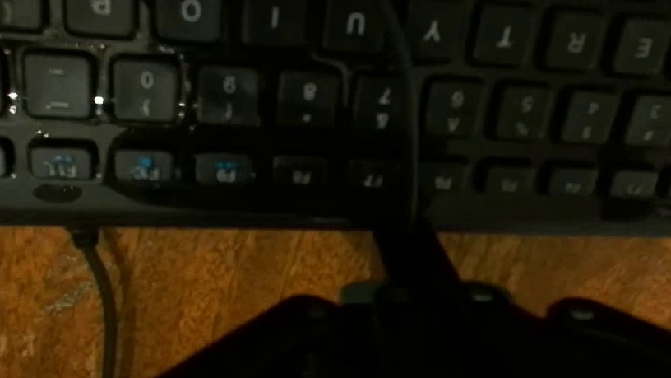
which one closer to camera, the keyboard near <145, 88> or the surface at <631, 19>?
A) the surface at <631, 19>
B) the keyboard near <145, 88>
B)
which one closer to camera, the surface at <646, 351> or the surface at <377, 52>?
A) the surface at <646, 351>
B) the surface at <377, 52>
A)
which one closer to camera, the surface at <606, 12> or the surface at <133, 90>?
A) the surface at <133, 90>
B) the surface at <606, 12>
A)
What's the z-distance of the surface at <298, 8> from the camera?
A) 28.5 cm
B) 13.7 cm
B)
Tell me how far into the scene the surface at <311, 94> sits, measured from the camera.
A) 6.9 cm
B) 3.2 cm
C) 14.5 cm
C)
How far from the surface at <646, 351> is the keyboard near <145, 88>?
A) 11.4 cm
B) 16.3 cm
A)
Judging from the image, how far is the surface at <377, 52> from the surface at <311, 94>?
1.9 cm.
